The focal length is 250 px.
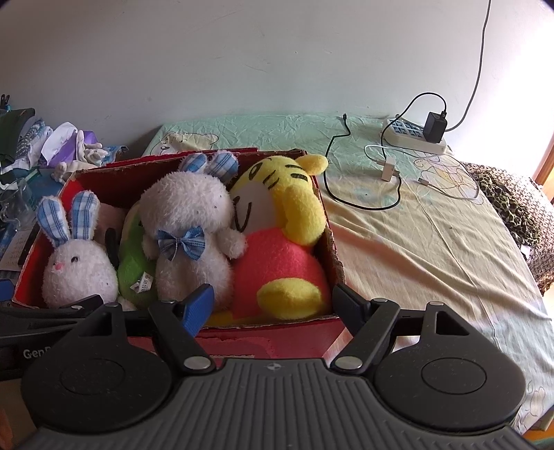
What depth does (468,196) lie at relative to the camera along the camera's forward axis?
1.456ft

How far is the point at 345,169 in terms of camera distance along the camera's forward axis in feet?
1.57

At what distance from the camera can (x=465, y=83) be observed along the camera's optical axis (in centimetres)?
54.9

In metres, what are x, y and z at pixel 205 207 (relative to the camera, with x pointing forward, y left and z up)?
(0.194, 0.053, 0.013)

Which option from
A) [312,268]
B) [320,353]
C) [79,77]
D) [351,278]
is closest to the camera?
[312,268]

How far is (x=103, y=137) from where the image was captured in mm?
620

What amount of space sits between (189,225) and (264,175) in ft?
0.25

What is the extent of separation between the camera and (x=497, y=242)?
1.174 feet

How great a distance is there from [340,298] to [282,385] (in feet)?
0.27

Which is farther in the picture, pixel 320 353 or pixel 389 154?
pixel 389 154

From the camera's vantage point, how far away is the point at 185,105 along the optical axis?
1.956 feet

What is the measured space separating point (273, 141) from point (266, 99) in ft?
0.52

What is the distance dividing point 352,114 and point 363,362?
28.09 inches

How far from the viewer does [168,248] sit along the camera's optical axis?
7.70 inches

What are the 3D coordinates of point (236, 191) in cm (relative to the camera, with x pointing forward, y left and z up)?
(24.2, 3.7, 3.2)

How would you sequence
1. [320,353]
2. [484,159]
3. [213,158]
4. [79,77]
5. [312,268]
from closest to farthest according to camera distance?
1. [312,268]
2. [320,353]
3. [213,158]
4. [79,77]
5. [484,159]

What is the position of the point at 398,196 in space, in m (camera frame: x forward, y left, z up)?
(0.404, -0.210, 0.049)

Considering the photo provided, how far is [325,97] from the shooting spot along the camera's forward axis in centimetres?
61.2

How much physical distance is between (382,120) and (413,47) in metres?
0.24

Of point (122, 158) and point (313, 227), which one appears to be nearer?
point (313, 227)

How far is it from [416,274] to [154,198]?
1.088 ft

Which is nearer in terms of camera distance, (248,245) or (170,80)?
(248,245)

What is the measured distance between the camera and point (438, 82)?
1.838 ft
